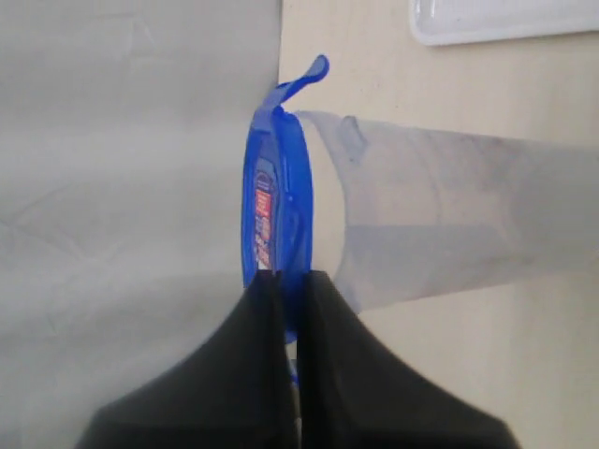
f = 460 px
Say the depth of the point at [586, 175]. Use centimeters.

23.1

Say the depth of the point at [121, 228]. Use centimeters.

54.3

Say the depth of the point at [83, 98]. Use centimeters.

51.2

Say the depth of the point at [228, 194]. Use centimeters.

59.4

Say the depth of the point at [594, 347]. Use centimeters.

24.2

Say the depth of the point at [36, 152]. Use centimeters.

49.9

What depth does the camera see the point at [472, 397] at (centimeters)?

31.9

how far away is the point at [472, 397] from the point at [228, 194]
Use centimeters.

37.4

